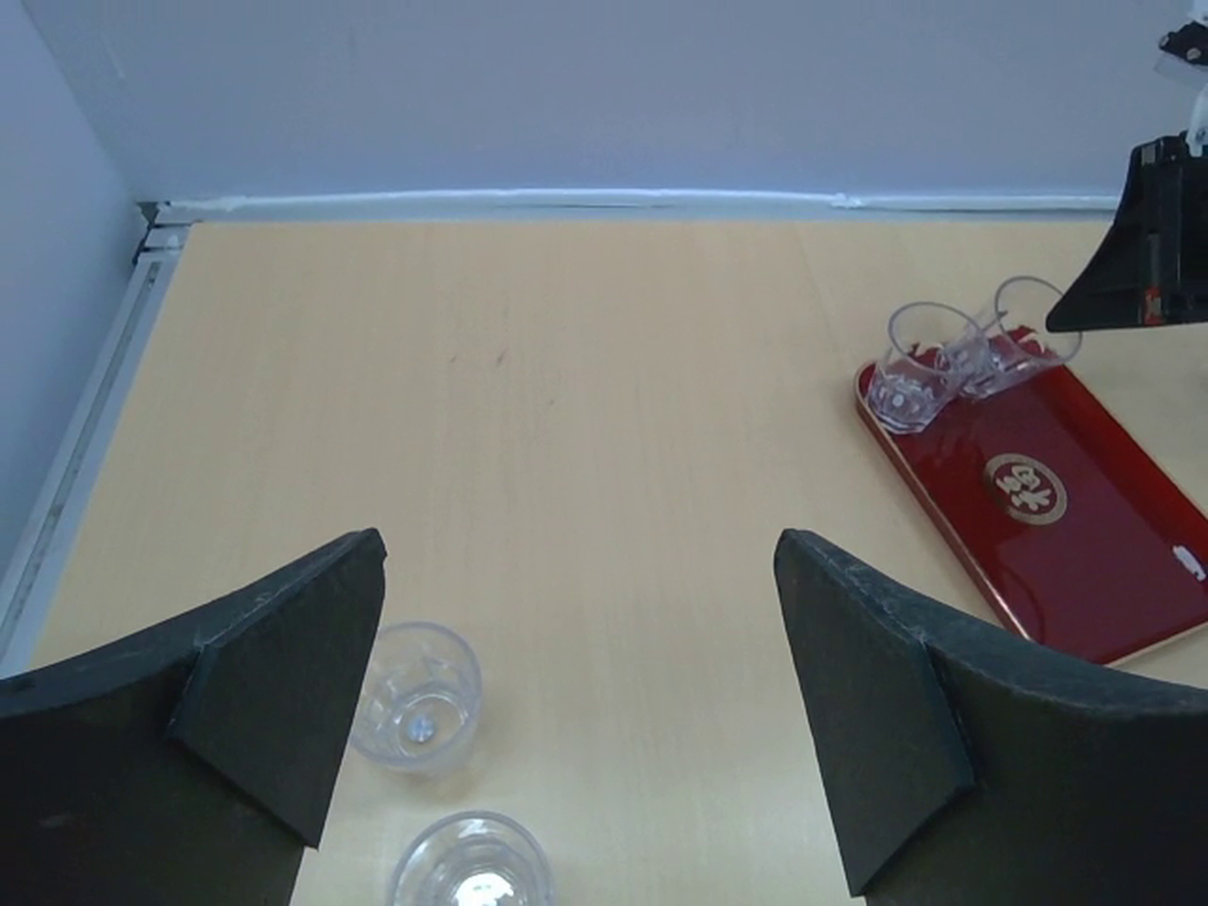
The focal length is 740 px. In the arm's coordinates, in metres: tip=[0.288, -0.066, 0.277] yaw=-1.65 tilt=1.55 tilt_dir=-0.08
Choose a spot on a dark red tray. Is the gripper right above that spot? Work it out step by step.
Dark red tray: at (1076, 536)
Going straight down, the gripper lands at: (569, 828)
Offset right in the image ≈ 0.319 m
Offset up in the image ≈ 0.170 m
Image right, in the arm's axes = (cos(yaw), sin(yaw)) = (cos(-1.65), sin(-1.65)) = (-0.079, -0.997)
Image up, in the arm's axes = (-sin(yaw), cos(yaw)) = (0.997, -0.079)
Move = offset right * image right + offset up * image up = 0.319 * (-0.079, -0.997) + 0.170 * (0.997, -0.079) = (0.144, -0.331) m
New position = tip + move = (0.288, -0.066) + (0.144, -0.331) = (0.432, -0.397) m
Length of the move = sqrt(0.144^2 + (-0.331)^2) = 0.361 m
Lined up (within 0.02 m)? 0.361 >= 0.02, so no
